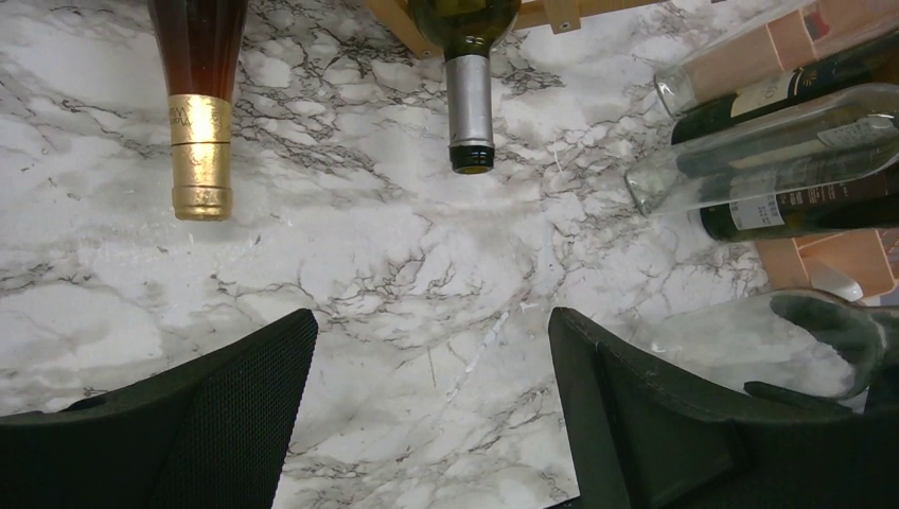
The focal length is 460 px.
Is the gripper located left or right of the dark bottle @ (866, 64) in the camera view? Left
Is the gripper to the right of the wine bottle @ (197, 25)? Yep
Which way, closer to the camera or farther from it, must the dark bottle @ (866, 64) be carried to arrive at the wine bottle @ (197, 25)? Closer
